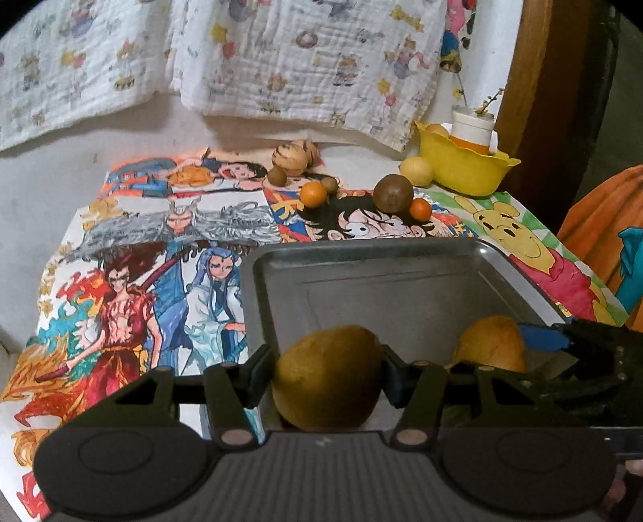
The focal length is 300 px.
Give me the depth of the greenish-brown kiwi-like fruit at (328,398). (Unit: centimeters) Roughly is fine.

Its depth is about 11 centimeters.

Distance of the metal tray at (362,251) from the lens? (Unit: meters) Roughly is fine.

I'd estimate 0.30 meters.

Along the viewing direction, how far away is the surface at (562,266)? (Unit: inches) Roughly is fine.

15 inches, roughly.

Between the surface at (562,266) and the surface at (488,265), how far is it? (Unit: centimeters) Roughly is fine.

~20 centimeters

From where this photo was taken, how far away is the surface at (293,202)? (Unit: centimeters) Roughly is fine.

37 centimeters.

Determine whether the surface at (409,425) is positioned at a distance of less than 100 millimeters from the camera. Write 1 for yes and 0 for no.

1

